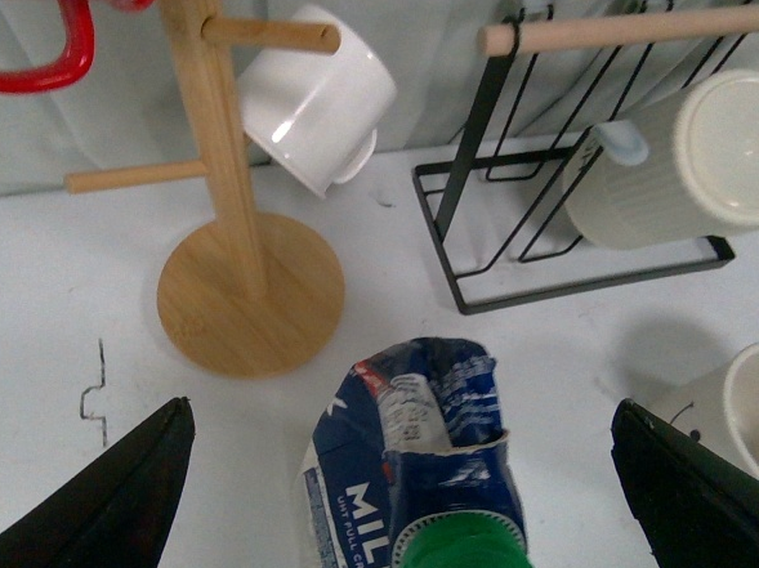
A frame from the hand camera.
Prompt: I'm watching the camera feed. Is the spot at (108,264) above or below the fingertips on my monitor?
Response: The spot at (108,264) appears above the fingertips in the photo.

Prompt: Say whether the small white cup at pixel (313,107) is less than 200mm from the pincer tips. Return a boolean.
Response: True

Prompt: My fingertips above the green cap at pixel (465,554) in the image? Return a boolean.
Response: True.

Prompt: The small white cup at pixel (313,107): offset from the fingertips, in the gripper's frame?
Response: It's 24mm left, 26mm up and 168mm forward.

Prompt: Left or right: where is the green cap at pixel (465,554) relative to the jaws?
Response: I'd say right.

